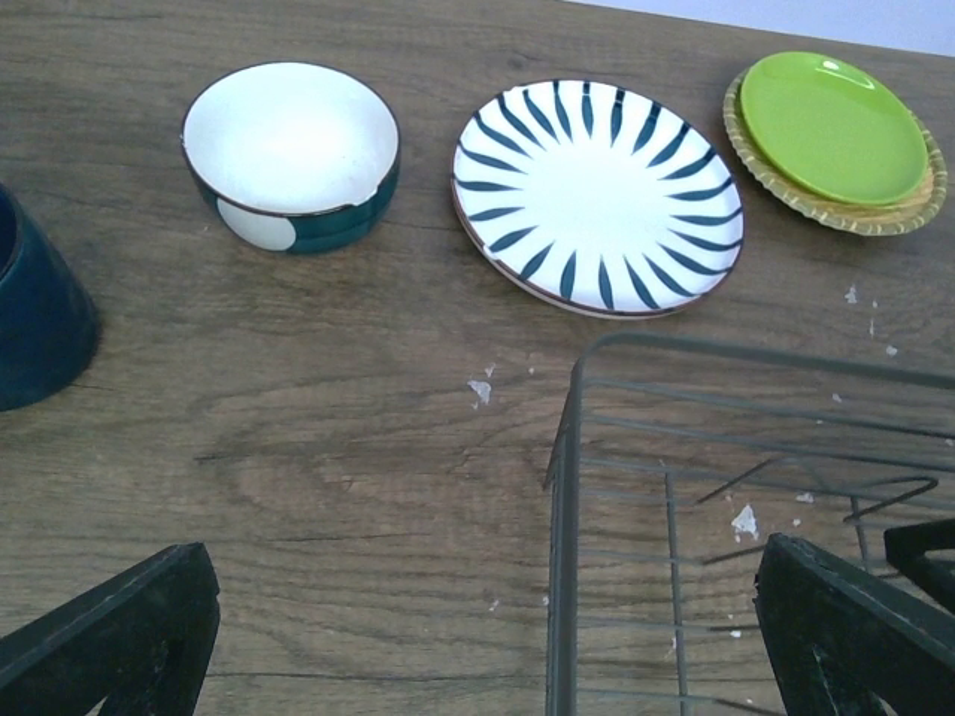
Operator: If something struck the cream bowl at (290, 142) on its right as seen in the photo, would the cream bowl at (290, 142) move toward the middle or the edge of the frame?
Robot: The edge.
Operator: Which half of the photo would a careless crop have to discard to lose the mug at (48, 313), left or right?
Robot: Left.
Operator: Camera's-eye view: which sideways move, right or left, would risk hitting the mug?
Robot: Left.
